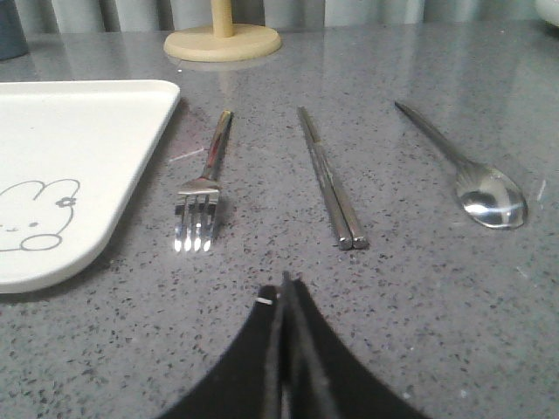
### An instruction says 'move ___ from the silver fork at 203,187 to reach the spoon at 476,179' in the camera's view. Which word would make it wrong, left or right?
Left

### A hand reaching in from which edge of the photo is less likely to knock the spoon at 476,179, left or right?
Left

